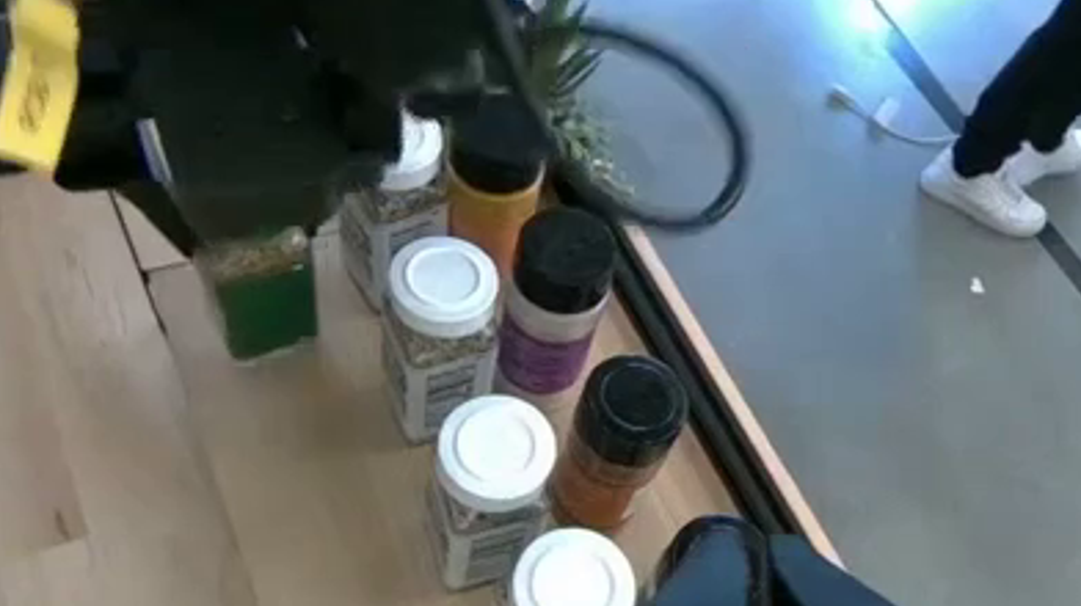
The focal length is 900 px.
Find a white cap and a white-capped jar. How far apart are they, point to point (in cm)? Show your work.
White cap: pixel (574, 588), depth ≈ 31.8 cm
White-capped jar: pixel (500, 442), depth ≈ 33.8 cm
Offset across the image ≈ 6.0 cm
Depth offset = 33.8 − 31.8 = 2.0 cm
Total distance = √(offset across the image² + depth offset²) = √(6.0² + 2.0²) = 6.3 cm
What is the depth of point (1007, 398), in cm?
170.1
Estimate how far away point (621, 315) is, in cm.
57.4
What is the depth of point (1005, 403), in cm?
169.1
